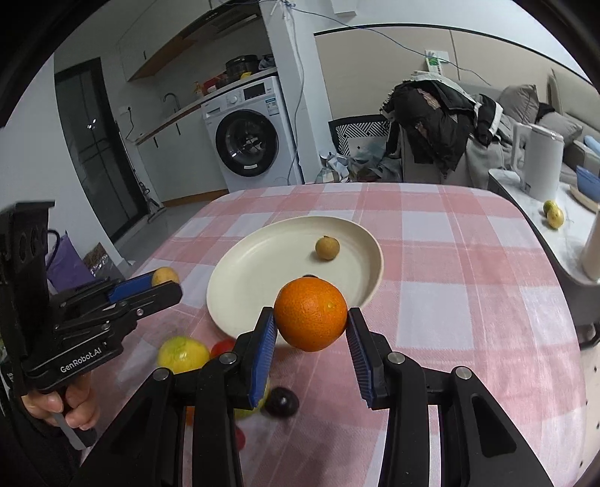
How much distance separates the camera from the spot at 387,393, in metres? Digits only.
0.06
Distance between the spot at 287,104 and the spot at 152,129 please
Report lengths in metres. Digits only.
1.65
What's the camera depth reading for the spot at 287,104, in metres? Digits only.
1.30
